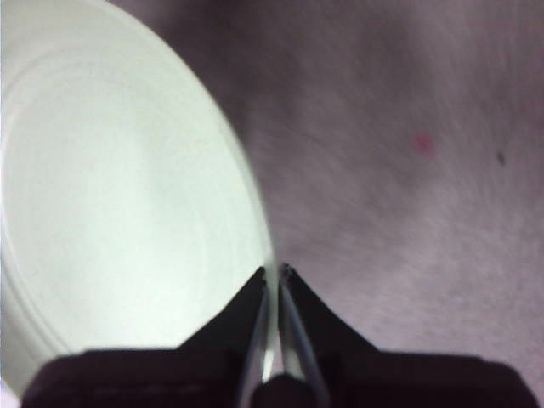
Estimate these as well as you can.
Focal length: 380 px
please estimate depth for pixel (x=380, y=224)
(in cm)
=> 21.8
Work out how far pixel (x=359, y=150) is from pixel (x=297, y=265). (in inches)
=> 3.2
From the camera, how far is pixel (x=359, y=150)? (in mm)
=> 218
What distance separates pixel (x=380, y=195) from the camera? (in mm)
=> 216
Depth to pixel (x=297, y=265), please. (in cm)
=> 24.1
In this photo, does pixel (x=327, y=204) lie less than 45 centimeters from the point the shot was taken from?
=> Yes.
